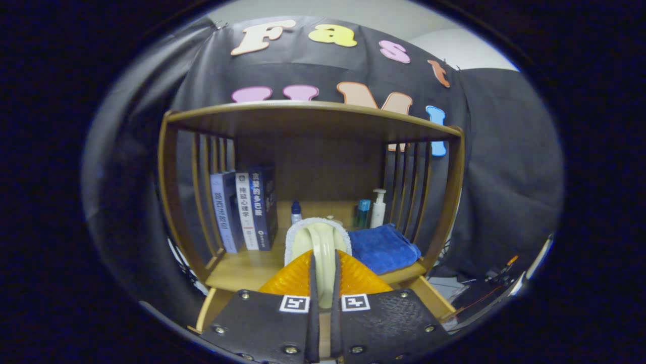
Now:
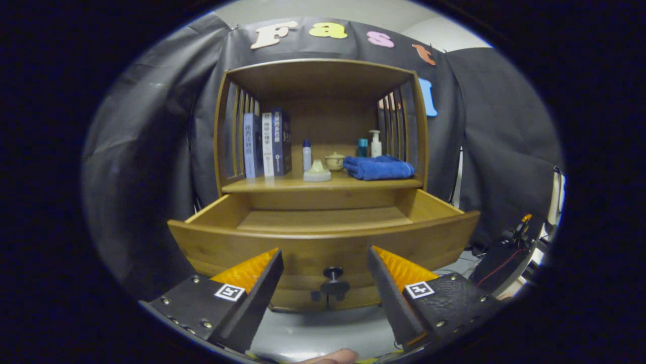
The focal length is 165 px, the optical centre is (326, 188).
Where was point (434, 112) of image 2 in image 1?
[442, 151]
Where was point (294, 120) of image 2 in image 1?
[280, 168]
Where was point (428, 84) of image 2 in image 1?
[441, 114]
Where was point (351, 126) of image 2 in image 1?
[350, 177]
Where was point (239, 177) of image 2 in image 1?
[219, 257]
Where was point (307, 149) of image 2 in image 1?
[297, 218]
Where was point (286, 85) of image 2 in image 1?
[268, 130]
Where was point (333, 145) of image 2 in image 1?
[327, 202]
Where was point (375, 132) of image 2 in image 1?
[380, 192]
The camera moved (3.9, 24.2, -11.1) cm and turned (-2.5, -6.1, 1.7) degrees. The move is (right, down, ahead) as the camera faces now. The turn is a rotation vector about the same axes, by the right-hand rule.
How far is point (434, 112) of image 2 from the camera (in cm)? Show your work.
Same point in image 1: (442, 151)
Lens distortion: too large to triangulate
Estimated depth ≈ 72.2 cm
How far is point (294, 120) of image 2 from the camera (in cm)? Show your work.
Same point in image 1: (280, 168)
Lens distortion: too large to triangulate
Estimated depth ≈ 65.6 cm
